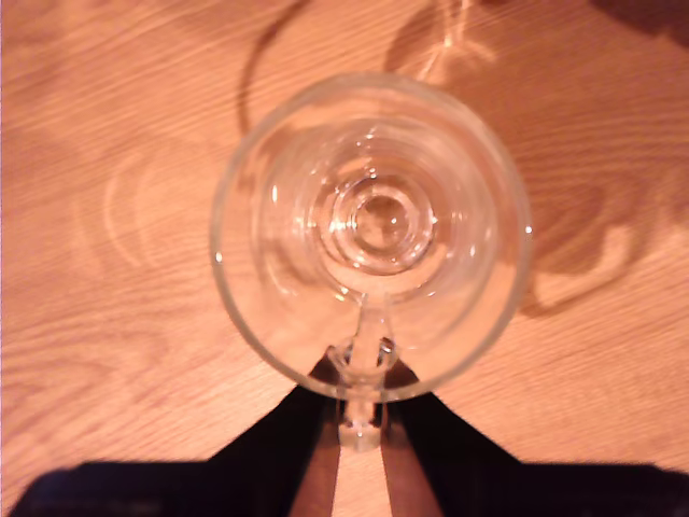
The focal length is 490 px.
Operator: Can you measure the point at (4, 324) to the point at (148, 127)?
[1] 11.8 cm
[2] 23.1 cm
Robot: 1
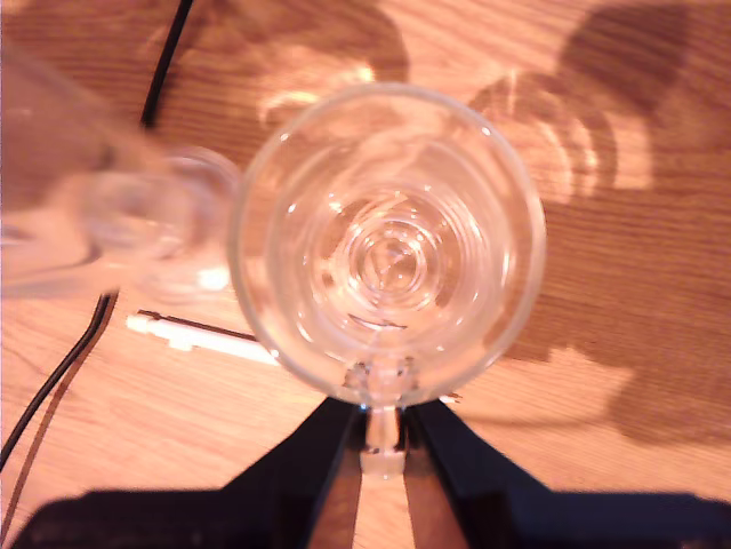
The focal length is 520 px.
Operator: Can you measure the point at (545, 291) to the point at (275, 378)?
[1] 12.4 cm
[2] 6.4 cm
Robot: 1
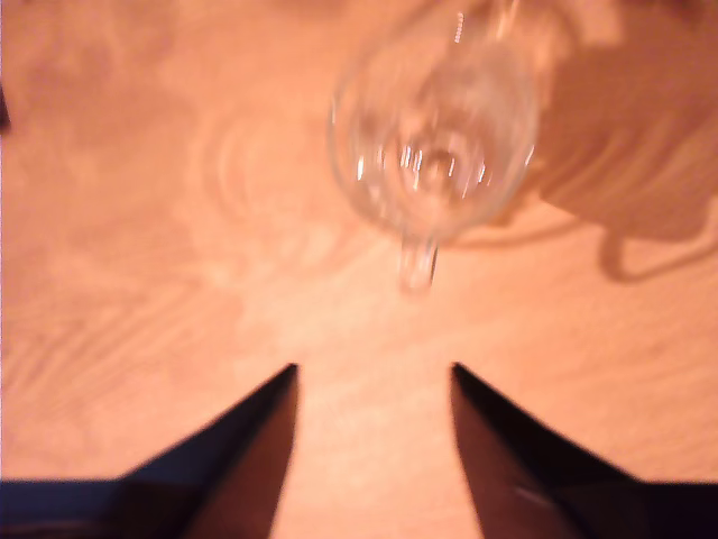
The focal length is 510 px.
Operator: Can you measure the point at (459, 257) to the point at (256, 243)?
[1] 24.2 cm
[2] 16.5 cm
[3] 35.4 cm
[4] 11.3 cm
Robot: 4
